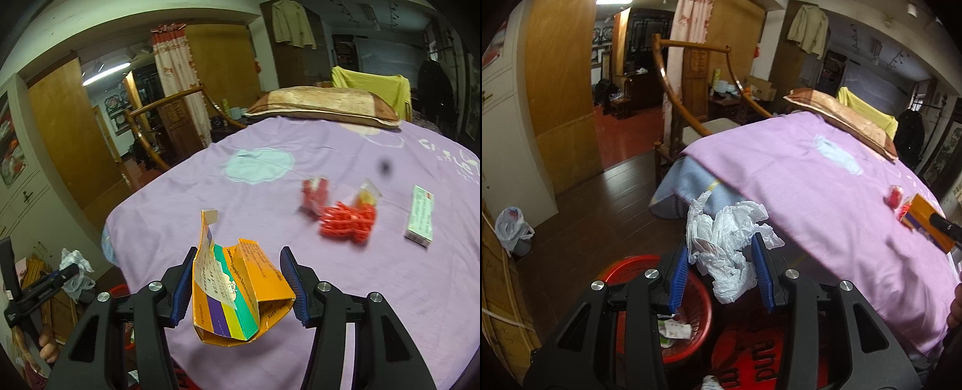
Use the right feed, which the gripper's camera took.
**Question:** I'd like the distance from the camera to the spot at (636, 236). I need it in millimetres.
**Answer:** around 952 mm

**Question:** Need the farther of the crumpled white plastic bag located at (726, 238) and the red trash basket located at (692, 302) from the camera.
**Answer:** the red trash basket

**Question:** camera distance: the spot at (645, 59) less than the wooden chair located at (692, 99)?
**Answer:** no

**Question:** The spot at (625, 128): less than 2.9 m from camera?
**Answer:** yes

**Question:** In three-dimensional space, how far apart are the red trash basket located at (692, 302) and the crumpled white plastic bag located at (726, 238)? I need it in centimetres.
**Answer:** around 28.8 cm

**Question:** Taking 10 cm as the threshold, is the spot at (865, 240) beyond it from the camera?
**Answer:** yes

